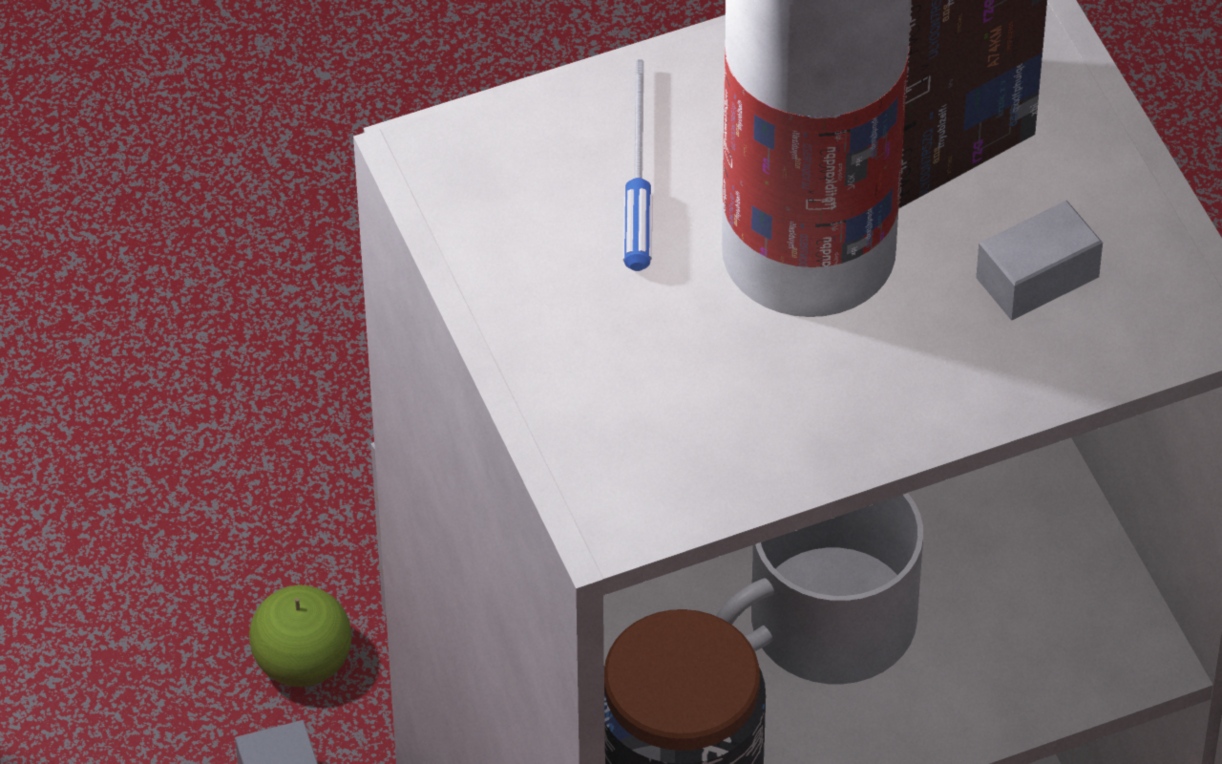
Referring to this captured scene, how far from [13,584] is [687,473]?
805 mm

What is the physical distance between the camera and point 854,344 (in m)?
2.634

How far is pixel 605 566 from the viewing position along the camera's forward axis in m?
2.553

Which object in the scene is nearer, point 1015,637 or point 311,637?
point 1015,637

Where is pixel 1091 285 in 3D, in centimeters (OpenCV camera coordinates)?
(24.1, -4.9, 265.6)

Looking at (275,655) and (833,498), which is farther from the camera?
(275,655)

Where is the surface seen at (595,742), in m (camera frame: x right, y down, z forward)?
(-0.008, 0.181, 2.658)

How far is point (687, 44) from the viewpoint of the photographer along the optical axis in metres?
2.753

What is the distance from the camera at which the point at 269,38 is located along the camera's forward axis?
139.54 inches

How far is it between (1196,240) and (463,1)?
99.2cm

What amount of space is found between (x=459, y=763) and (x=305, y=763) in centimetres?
18.8

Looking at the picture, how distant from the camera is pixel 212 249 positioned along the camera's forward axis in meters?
3.436

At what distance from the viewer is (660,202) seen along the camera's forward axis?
2.689m

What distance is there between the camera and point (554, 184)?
269.7cm

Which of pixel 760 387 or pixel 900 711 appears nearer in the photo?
pixel 760 387

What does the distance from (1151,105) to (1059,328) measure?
89.0 cm

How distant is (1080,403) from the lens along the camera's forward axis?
261.1 cm
